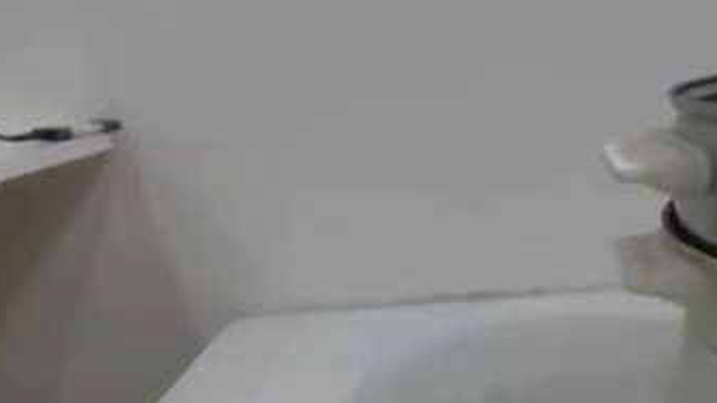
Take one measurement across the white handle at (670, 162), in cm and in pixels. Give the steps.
True size ≈ 5.0 cm
Opposite edges: (607, 162), (709, 162)
Size in the image = 709 − 607 = 102 px
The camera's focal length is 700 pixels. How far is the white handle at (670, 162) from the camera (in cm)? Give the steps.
Distance = focal length × true size / size in the image = 700 × 5.0 / 102 = 34.3 cm
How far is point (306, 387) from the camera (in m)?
0.579
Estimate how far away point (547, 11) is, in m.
0.642
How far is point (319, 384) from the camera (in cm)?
58.1
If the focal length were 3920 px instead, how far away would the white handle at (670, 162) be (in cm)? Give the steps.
Distance = focal length × true size / size in the image = 3920 × 5.0 / 102 = 192.2 cm
